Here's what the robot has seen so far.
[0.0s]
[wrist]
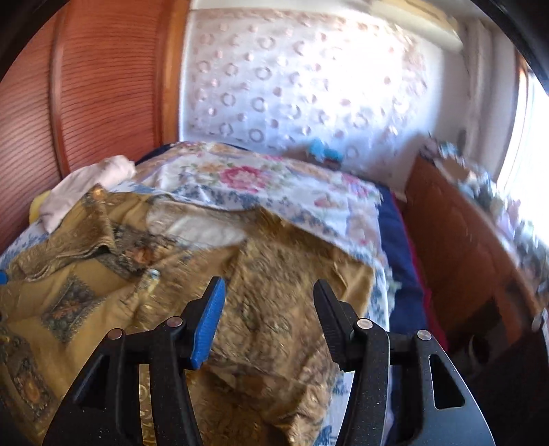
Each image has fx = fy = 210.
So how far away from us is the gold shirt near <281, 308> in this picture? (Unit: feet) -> 0.7 feet
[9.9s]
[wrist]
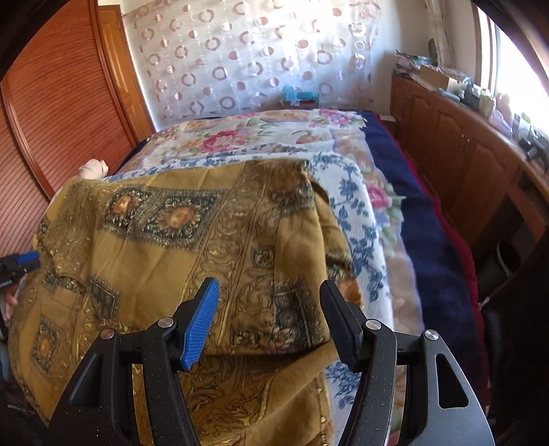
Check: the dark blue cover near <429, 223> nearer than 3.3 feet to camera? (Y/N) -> Y
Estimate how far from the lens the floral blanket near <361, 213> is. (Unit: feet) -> 0.7 feet
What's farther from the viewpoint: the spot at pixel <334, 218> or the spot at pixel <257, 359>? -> the spot at pixel <334, 218>
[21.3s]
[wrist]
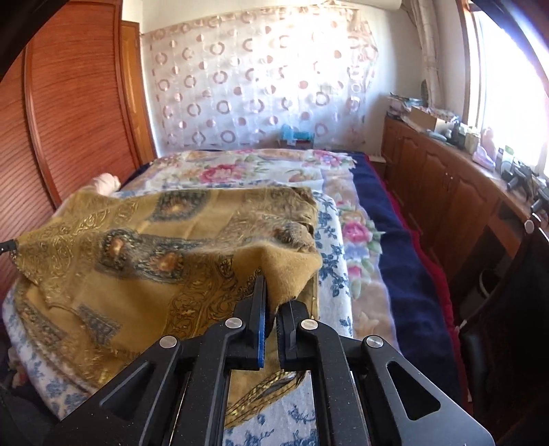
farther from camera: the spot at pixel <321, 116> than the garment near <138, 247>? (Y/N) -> Y
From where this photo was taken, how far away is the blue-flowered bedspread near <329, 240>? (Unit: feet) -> 0.9 feet
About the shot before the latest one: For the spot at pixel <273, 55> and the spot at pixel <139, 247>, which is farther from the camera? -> the spot at pixel <273, 55>
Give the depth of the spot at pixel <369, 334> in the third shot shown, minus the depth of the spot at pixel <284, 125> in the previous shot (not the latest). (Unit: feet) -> -2.1 feet
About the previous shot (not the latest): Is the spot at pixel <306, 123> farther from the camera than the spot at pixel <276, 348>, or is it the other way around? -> the spot at pixel <306, 123>
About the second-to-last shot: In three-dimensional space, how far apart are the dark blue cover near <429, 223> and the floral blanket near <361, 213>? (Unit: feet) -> 1.6 feet
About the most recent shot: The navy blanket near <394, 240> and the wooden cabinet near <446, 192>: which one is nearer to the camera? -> the navy blanket
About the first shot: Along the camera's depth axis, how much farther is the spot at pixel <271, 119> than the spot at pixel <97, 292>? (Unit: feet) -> 5.4 feet
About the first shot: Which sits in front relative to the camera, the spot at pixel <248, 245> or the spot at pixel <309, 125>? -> the spot at pixel <248, 245>
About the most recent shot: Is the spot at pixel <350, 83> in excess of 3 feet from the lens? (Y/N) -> Y
